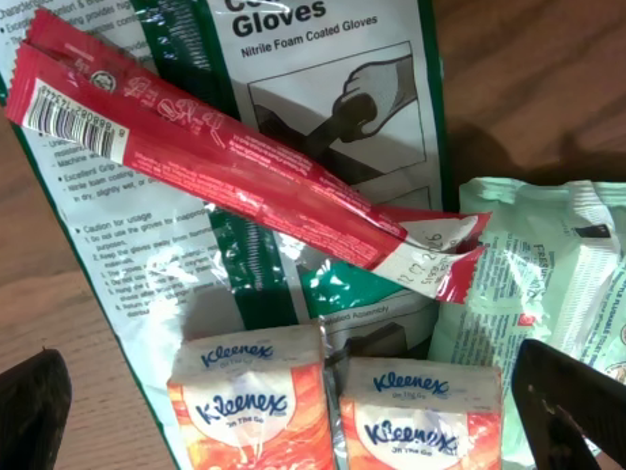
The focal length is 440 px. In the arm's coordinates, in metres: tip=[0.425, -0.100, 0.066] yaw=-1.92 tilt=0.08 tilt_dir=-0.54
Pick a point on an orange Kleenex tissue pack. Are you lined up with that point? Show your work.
Orange Kleenex tissue pack: pixel (246, 383)
Going straight down, the gripper lands at: (280, 263)
Offset right in the picture ≈ -0.012 m
Offset up in the picture ≈ -0.032 m
Picture right, in the arm's axes = (cos(yaw), sin(yaw)) = (cos(-1.92), sin(-1.92)) = (-0.342, -0.940)
Picture up, in the arm's axes = (-sin(yaw), cos(yaw)) = (0.940, -0.342)
Move = offset right × picture right + offset up × picture up = -0.012 × (-0.342, -0.940) + (-0.032) × (0.940, -0.342) = (-0.026, 0.022) m
New position = tip + move = (0.425, -0.100) + (-0.026, 0.022) = (0.399, -0.078) m
Distance to move = √((-0.026)² + 0.022²) = 0.034 m
Lined up (within 0.02 m)? 0.034 ≥ 0.02, so no
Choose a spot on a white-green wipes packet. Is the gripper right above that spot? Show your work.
White-green wipes packet: pixel (590, 241)
Going straight down, the gripper lands at: (280, 263)
Offset right in the picture ≈ 0.099 m
Offset up in the picture ≈ 0.013 m
Picture right, in the arm's axes = (cos(yaw), sin(yaw)) = (cos(-1.92), sin(-1.92)) = (-0.342, -0.940)
Picture up, in the arm's axes = (-sin(yaw), cos(yaw)) = (0.940, -0.342)
Move = offset right × picture right + offset up × picture up = 0.099 × (-0.342, -0.940) + 0.013 × (0.940, -0.342) = (-0.022, -0.098) m
New position = tip + move = (0.425, -0.100) + (-0.022, -0.098) = (0.403, -0.198) m
Distance to move = √((-0.022)² + (-0.098)²) = 0.100 m
Lined up (within 0.02 m)? 0.100 ≥ 0.02, so no
